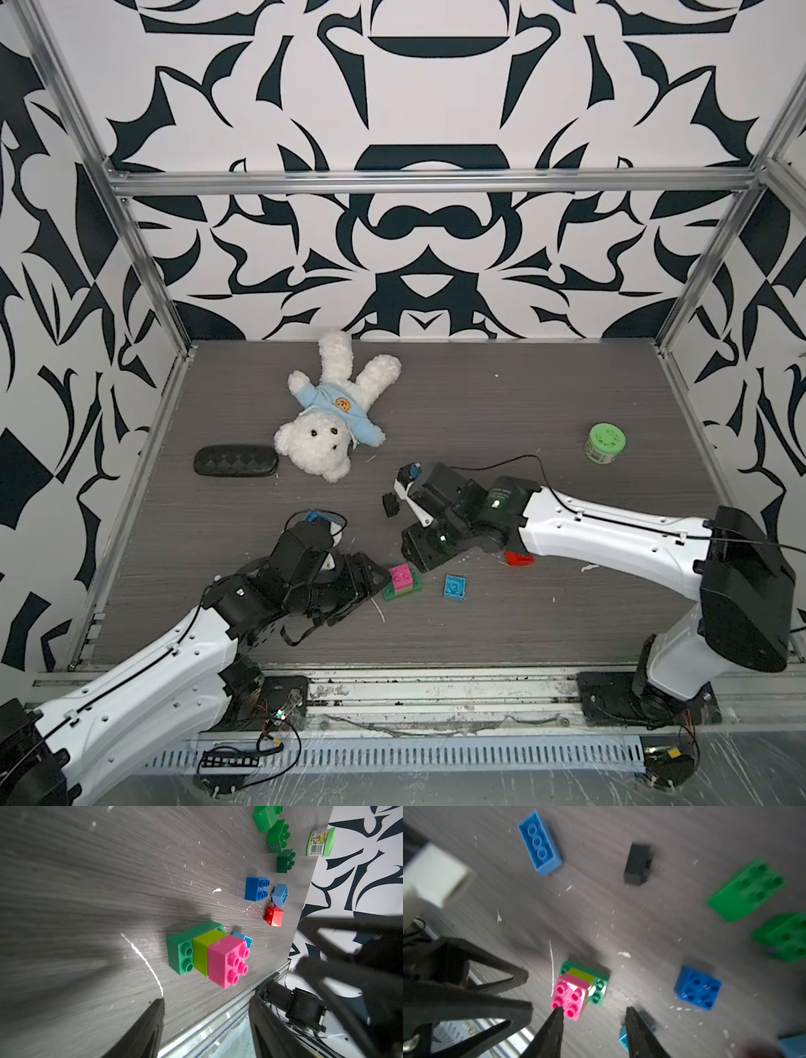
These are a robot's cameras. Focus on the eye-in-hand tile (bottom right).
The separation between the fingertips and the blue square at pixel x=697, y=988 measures 11.2 centimetres.
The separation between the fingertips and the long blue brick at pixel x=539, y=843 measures 19.9 centimetres.
